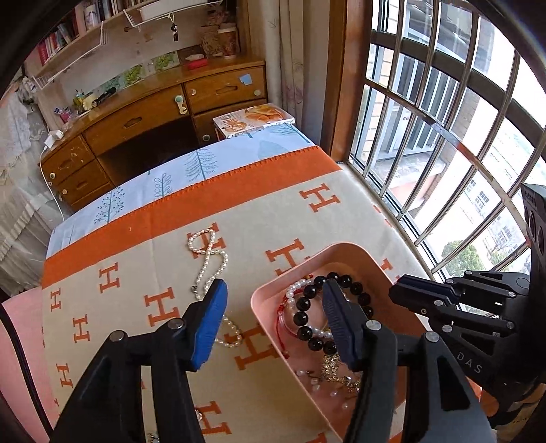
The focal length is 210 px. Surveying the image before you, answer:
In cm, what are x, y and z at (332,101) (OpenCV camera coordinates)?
(22.1, -47.5, 63.7)

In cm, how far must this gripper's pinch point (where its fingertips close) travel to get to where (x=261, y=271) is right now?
11.6

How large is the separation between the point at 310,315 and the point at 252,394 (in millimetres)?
109

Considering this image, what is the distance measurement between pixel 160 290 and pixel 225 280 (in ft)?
0.295

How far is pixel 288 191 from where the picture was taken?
31.1cm

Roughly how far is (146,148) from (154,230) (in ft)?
2.795

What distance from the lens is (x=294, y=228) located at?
275 mm

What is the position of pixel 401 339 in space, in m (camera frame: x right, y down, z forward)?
(0.053, 0.045, 0.065)

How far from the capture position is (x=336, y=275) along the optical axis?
0.710ft

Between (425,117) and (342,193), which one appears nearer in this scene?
(342,193)

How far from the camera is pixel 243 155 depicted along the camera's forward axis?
0.369 metres

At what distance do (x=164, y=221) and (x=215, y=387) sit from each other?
24.3 cm

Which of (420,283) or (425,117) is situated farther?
(425,117)

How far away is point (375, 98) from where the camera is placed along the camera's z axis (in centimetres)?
61.3

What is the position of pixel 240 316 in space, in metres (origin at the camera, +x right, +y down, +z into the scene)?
(-0.034, 0.094, 0.217)

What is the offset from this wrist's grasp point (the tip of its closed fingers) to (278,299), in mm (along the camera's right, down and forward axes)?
(8, 40, 91)

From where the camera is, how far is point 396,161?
0.585 m

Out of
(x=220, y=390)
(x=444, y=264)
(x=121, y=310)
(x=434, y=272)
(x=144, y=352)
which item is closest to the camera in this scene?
(x=144, y=352)

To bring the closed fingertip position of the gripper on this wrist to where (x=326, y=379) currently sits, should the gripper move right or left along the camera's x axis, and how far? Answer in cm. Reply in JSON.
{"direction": "right", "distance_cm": 5.5}

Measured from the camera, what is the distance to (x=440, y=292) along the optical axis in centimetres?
11.8

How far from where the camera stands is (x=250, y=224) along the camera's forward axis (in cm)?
28.3

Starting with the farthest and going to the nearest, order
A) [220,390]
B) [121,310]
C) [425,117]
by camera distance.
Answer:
[425,117] > [121,310] > [220,390]

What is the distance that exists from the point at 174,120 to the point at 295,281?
2.755 feet

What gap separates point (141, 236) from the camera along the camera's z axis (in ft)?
0.924

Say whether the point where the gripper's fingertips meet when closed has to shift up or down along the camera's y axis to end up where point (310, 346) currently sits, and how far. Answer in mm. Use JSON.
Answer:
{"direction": "down", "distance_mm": 76}

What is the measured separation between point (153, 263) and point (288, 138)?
1.100ft

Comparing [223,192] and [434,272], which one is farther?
[434,272]
